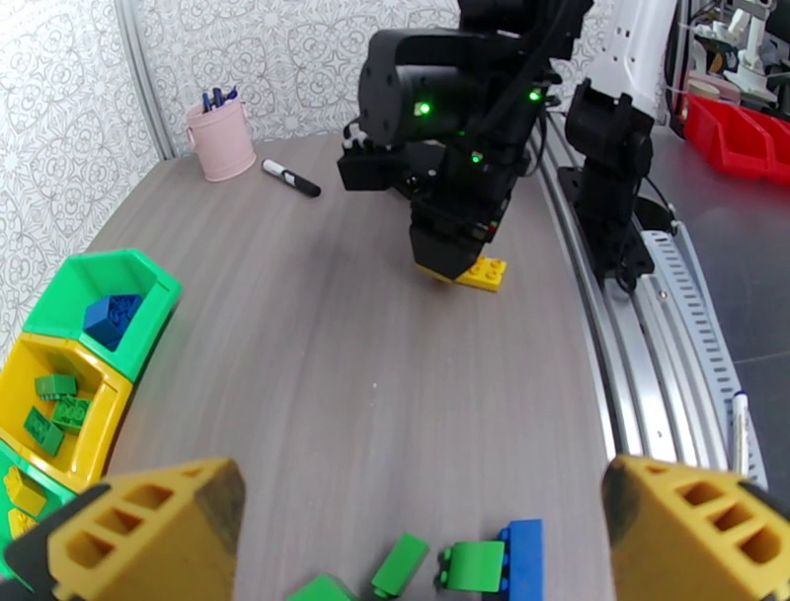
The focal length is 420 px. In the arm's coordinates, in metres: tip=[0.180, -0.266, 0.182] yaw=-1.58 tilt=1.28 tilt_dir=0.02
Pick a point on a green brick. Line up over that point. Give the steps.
Green brick: pixel (472, 565)
Going straight down, the gripper lands at: (443, 565)
Offset right in the image ≈ 0.016 m
Offset up in the image ≈ -0.004 m
Image right, in the arm's axes = (cos(yaw), sin(yaw)) = (cos(-1.58), sin(-1.58)) = (-0.009, -1.000)
Image up, in the arm's axes = (-sin(yaw), cos(yaw)) = (1.000, -0.009)
Move = offset right × image right + offset up × image up = 0.016 × (-0.009, -1.000) + (-0.004) × (1.000, -0.009) = (-0.004, -0.016) m
Target = tip + move = (0.180, -0.266) + (-0.004, -0.016) = (0.176, -0.282) m
Length of the move = √((-0.004)² + (-0.016)²) = 0.016 m
Lined up before the move (within 0.02 m)? 0.016 < 0.02, so yes
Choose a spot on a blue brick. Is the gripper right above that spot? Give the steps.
Blue brick: pixel (521, 558)
Going straight down, the gripper lands at: (443, 565)
Offset right in the image ≈ 0.044 m
Offset up in the image ≈ -0.003 m
Image right, in the arm's axes = (cos(yaw), sin(yaw)) = (cos(-1.58), sin(-1.58)) = (-0.009, -1.000)
Image up, in the arm's axes = (-sin(yaw), cos(yaw)) = (1.000, -0.009)
Move = offset right × image right + offset up × image up = 0.044 × (-0.009, -1.000) + (-0.003) × (1.000, -0.009) = (-0.003, -0.044) m
Target = tip + move = (0.180, -0.266) + (-0.003, -0.044) = (0.177, -0.310) m
Length of the move = √((-0.003)² + (-0.044)²) = 0.044 m
Lined up (within 0.02 m)? 0.044 ≥ 0.02, so no
